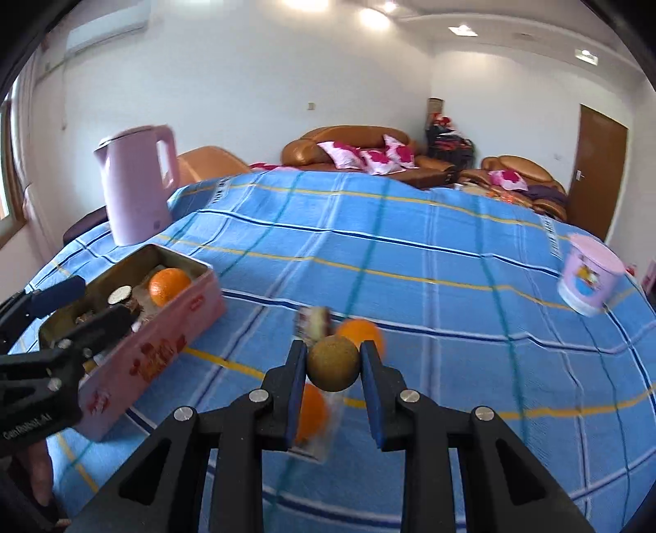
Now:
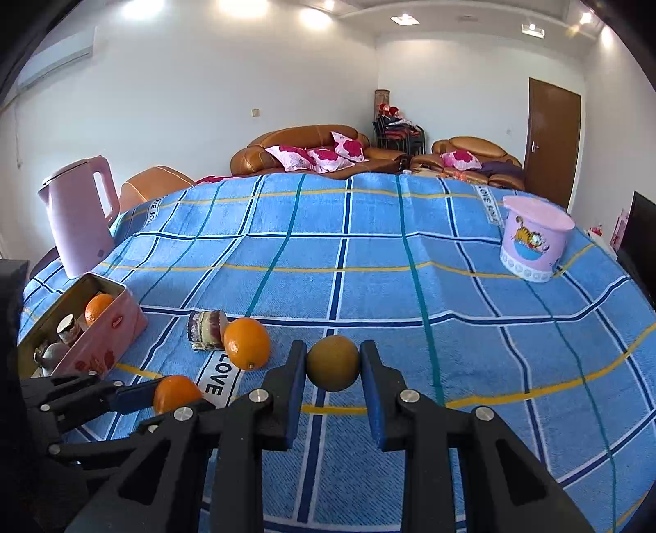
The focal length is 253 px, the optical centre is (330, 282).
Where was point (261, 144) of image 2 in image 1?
[314, 138]
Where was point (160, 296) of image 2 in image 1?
[239, 281]
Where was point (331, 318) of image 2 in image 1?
[430, 327]
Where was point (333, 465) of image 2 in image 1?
hidden
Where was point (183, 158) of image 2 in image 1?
[234, 142]
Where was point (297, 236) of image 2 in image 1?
[384, 241]
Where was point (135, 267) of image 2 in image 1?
[202, 245]
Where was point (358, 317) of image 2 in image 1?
[454, 329]
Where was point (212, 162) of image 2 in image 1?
[259, 149]
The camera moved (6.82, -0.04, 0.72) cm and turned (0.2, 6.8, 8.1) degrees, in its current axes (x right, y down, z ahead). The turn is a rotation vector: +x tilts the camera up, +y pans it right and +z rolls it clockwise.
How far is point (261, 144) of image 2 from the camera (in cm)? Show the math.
Same point in image 1: (314, 138)
Lens distortion: too large to triangulate
Depth by eye ≈ 223.0 cm
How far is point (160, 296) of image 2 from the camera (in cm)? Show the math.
Same point in image 1: (239, 281)
Lens distortion: too large to triangulate
Depth by eye ≈ 24.9 cm
